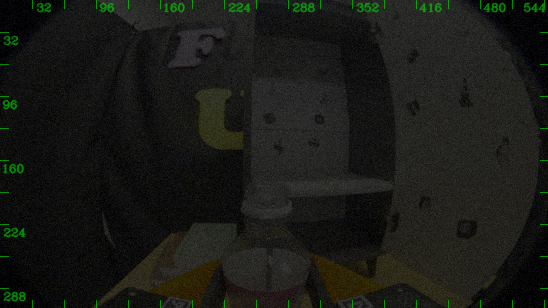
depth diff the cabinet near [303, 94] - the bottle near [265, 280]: 60.9 centimetres.
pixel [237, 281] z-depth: 9.1 centimetres.
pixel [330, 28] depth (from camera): 56.3 centimetres.
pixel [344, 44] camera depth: 66.3 centimetres.
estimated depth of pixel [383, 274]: 42.5 centimetres.
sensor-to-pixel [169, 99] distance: 81.8 centimetres.
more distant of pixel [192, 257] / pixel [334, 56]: Pixel [334, 56].
